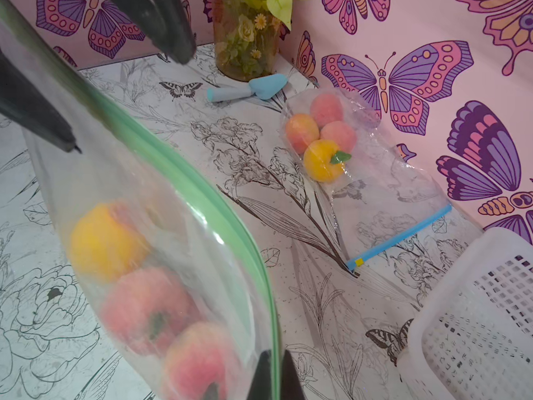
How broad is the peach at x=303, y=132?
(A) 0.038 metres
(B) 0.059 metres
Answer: (B) 0.059 metres
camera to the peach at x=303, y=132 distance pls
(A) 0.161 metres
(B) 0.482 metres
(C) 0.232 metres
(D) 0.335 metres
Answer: (B) 0.482 metres
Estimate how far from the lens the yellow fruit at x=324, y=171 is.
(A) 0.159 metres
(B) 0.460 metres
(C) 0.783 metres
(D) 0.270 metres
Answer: (B) 0.460 metres
